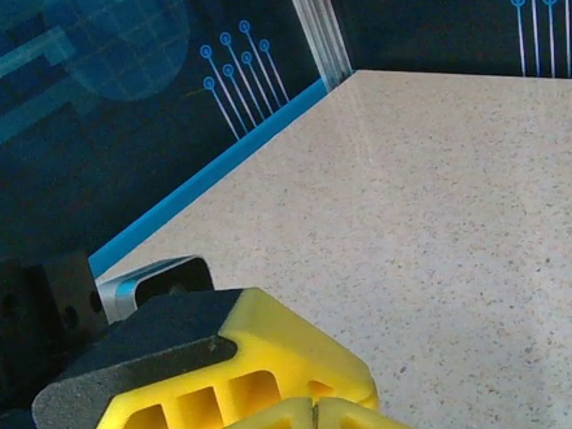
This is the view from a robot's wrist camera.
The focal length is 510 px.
pixel (298, 90) z distance from camera (cm) ... 85.6
camera range to pixel (210, 320) (cm) ... 11.3
depth reading for pixel (353, 44) (cm) ... 83.2
